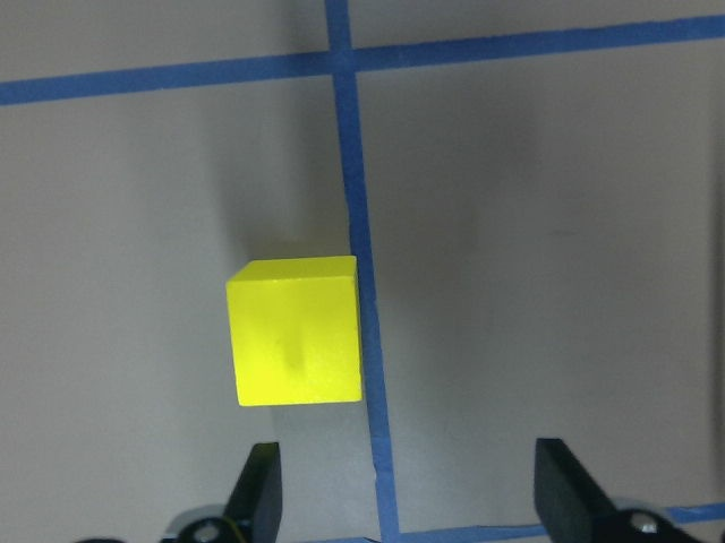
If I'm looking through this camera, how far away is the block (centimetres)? 20.2
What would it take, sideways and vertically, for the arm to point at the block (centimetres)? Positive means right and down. -4.1, -4.0
